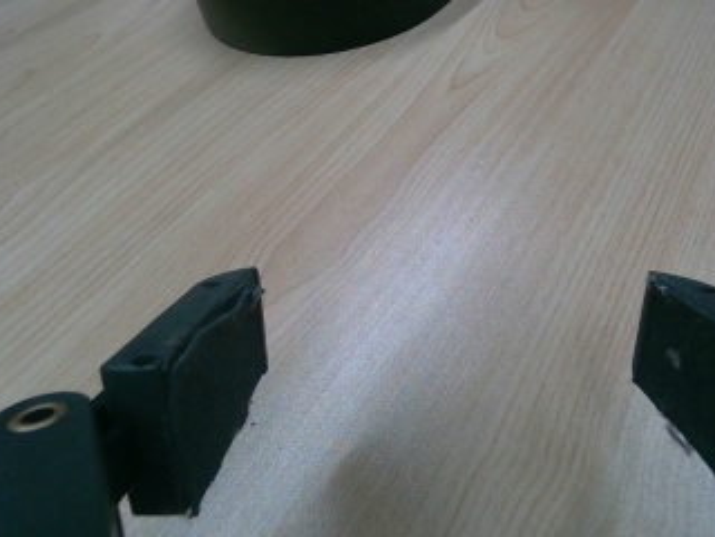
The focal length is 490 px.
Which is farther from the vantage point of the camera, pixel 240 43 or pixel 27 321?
pixel 240 43

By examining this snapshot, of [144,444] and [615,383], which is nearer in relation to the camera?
[144,444]

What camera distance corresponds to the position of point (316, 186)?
0.608 ft

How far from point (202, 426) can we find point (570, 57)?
0.213 m

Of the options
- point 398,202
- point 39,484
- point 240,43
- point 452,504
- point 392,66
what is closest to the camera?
point 39,484

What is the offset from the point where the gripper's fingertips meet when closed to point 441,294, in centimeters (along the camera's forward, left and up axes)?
(3.6, -0.6, 0.0)

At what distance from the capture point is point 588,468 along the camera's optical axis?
112 millimetres

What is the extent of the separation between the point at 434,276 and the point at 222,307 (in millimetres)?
83

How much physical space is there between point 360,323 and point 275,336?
2.6 centimetres

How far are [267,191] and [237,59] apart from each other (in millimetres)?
102

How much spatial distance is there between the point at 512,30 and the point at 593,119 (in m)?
0.074

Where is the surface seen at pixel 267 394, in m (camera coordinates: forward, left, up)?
(0.139, 0.025, -0.035)

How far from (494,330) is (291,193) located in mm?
92

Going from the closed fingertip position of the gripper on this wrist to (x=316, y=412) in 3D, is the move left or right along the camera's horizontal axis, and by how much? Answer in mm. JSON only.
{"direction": "left", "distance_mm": 31}

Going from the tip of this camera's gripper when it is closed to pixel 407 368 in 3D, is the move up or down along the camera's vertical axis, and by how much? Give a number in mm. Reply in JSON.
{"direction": "down", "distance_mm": 20}

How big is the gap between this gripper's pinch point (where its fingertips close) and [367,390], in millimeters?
38

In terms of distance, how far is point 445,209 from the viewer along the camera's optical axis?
0.550ft

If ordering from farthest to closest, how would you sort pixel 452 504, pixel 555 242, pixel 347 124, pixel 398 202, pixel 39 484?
pixel 347 124
pixel 398 202
pixel 555 242
pixel 452 504
pixel 39 484

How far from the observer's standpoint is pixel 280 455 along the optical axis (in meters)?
0.128

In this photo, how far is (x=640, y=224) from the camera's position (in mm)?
150

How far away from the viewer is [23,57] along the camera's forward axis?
0.293 metres

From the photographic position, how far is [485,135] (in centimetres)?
18.6

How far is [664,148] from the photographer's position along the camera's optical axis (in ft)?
0.548

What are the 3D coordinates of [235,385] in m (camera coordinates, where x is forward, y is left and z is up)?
(0.087, 0.021, -0.021)

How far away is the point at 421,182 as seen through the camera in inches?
6.97

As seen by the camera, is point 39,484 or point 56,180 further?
point 56,180

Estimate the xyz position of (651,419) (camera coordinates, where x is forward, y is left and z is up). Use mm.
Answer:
(115, -74, -38)
